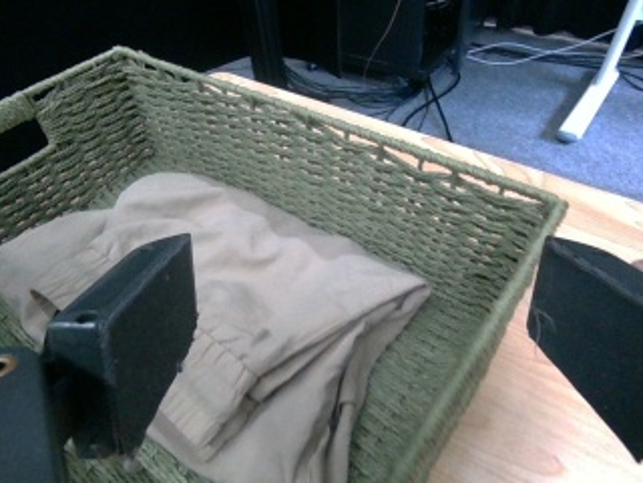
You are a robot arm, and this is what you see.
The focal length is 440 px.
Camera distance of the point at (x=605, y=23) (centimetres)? 170.5
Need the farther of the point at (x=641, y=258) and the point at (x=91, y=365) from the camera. point at (x=641, y=258)
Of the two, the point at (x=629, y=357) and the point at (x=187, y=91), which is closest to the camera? point at (x=629, y=357)
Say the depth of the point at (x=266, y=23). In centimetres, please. 137.7
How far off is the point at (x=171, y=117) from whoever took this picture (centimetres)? 39.5
